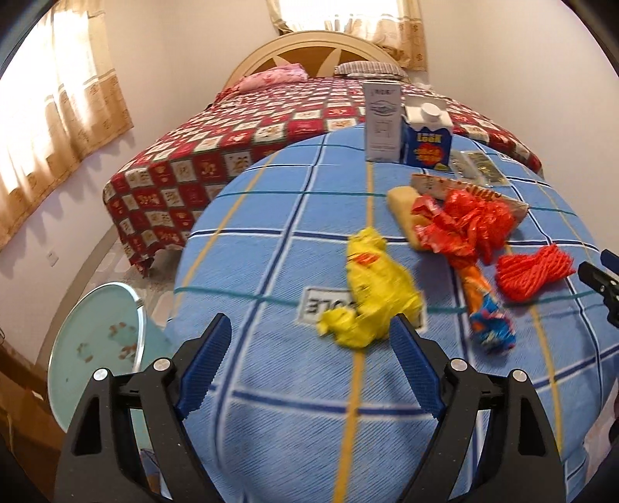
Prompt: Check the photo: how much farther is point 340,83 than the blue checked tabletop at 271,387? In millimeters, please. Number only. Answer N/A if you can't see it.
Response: 1214

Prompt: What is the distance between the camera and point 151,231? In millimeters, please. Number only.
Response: 865

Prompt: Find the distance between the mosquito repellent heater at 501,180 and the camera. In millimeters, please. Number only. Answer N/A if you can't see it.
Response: N/A

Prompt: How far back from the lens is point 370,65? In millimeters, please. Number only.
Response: 1581

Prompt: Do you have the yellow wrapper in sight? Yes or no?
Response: yes

